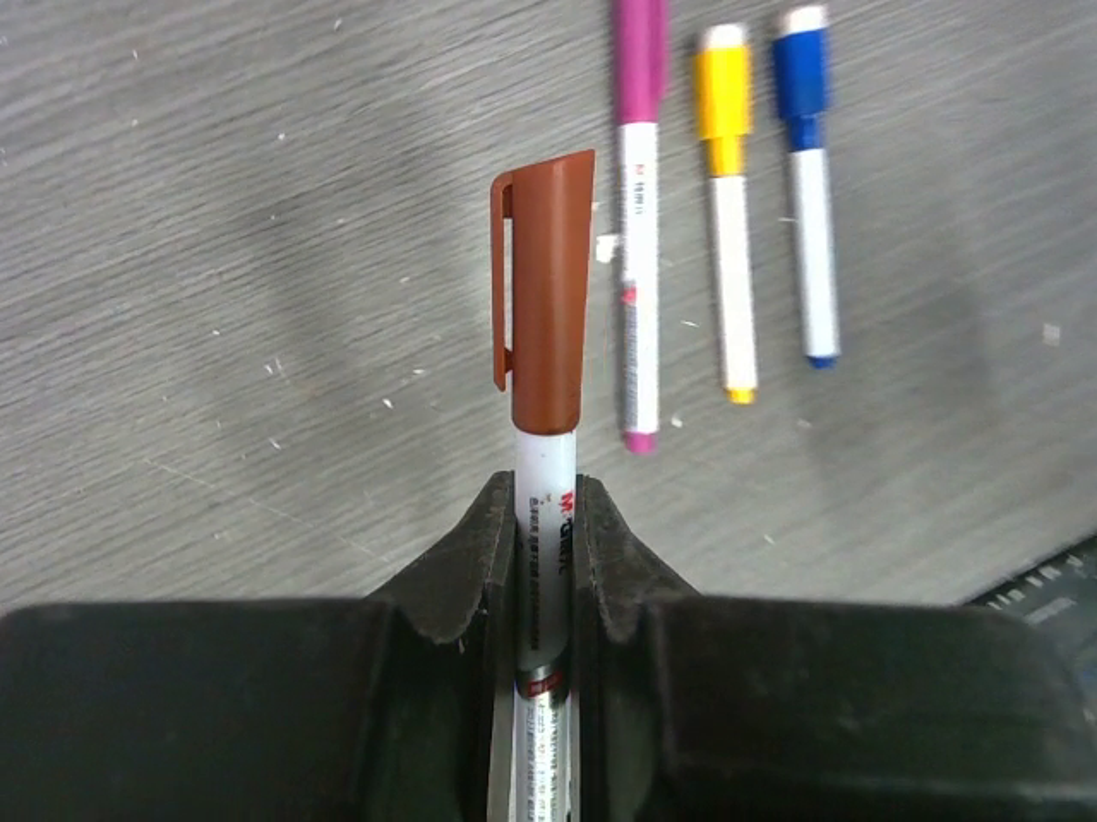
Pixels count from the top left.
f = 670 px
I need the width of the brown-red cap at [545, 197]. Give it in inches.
around 0.5 inches
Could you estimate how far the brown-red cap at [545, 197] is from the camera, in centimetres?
around 9.0 centimetres
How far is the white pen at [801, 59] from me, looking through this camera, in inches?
around 7.7 inches
